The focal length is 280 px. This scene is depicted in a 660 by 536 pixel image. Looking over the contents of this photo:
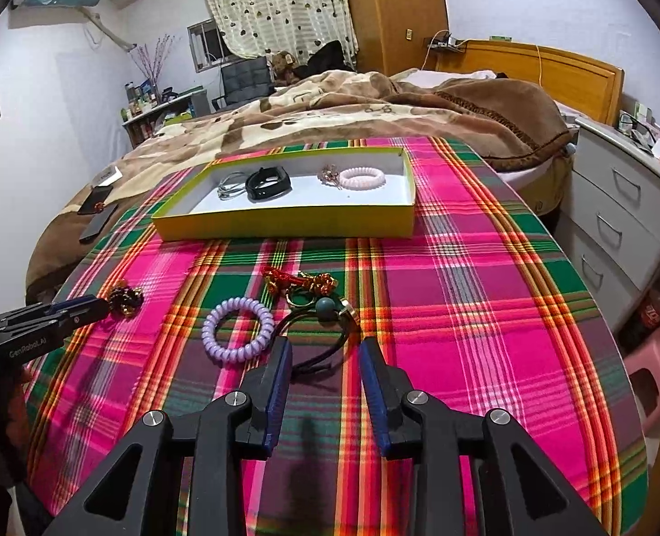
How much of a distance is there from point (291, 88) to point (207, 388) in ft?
5.127

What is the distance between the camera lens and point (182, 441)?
6.0cm

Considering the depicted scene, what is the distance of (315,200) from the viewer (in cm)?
29.9

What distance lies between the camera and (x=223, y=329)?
0.184m

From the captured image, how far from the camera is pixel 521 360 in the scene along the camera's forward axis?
13.6cm

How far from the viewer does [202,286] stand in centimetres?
22.0

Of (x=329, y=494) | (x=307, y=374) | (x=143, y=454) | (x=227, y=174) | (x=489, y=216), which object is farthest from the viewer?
(x=227, y=174)

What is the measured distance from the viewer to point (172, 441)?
5.9 cm

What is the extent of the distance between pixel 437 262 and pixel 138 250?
33.2 centimetres

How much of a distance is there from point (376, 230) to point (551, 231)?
846 millimetres

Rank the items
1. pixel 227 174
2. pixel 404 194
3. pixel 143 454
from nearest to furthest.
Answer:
1. pixel 143 454
2. pixel 404 194
3. pixel 227 174

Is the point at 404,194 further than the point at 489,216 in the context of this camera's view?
Yes

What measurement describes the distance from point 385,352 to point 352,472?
0.072 m

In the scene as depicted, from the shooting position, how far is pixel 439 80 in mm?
1207

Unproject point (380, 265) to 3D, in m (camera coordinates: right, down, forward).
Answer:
(0.039, -0.002, 0.213)

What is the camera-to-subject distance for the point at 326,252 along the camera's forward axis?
0.233 metres

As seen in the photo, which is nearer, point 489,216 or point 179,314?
point 179,314

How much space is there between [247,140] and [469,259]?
0.778 meters

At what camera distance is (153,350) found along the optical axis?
0.174 meters

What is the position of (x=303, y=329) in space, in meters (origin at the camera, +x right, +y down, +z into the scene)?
(-0.017, 0.040, 0.177)

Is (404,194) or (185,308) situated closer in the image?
(185,308)

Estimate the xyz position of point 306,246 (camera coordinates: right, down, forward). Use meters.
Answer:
(-0.020, -0.019, 0.242)

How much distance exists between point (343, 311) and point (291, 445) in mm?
85
